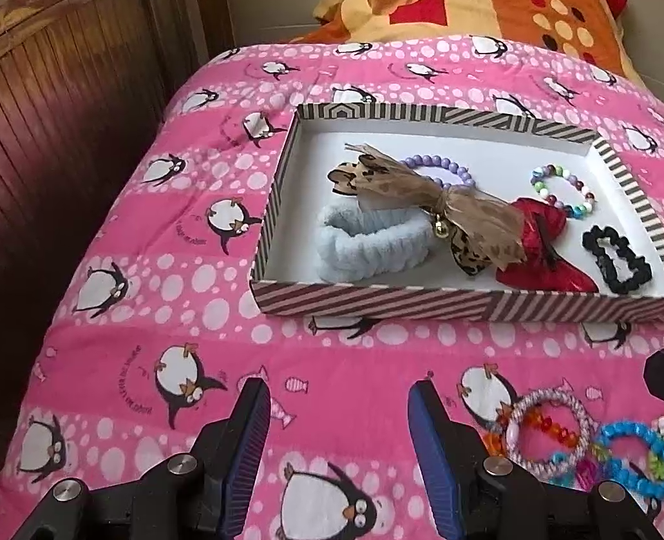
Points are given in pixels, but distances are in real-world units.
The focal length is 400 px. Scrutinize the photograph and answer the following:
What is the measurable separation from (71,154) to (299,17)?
1.853 ft

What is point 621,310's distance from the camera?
0.227m

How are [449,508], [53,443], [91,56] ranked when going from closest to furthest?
[449,508], [53,443], [91,56]

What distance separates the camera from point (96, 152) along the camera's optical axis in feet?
1.570

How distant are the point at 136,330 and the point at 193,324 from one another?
0.044 meters

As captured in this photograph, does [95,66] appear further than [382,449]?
Yes

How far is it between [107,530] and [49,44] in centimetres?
51.6

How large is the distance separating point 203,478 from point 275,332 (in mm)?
183

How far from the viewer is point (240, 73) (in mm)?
479

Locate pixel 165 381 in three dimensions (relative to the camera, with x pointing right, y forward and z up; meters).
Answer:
(-0.108, 0.232, -0.070)

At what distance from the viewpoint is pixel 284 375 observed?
23.5 cm

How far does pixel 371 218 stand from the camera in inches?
10.04

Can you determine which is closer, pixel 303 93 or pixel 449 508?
pixel 449 508

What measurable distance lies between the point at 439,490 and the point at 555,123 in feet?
1.339

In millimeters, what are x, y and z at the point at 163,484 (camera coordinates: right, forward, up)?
(-35, 67, -43)

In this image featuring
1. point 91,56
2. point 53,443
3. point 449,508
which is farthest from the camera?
point 91,56

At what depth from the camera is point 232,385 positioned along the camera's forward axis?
0.232 meters

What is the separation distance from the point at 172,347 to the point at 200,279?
57 millimetres

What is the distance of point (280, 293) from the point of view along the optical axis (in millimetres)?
240

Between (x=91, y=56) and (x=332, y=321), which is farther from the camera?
(x=91, y=56)

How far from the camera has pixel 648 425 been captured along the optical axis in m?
0.191

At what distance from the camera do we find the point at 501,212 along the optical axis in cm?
23.7

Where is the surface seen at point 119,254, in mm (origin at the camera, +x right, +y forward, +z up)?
(-177, 298, 15)
